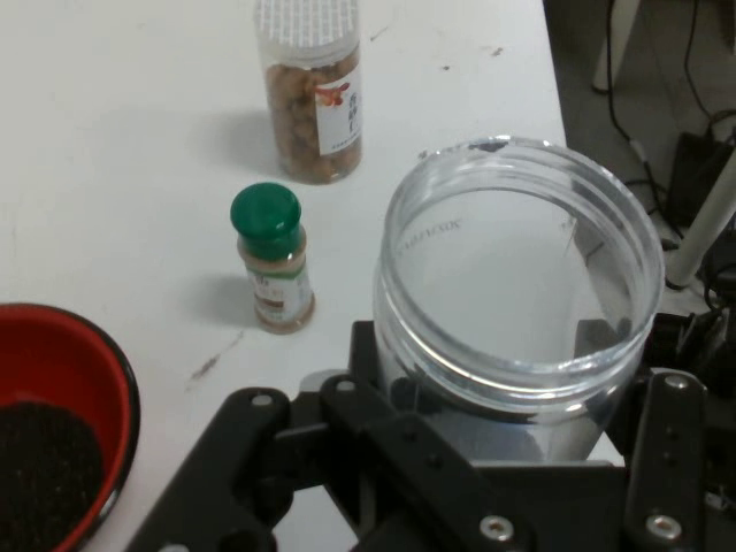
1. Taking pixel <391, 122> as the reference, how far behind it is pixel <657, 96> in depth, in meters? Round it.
0.78
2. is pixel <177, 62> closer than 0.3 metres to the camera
No
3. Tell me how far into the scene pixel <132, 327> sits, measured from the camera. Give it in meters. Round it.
0.44
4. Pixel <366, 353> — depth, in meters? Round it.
0.17
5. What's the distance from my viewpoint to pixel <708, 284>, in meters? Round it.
1.05
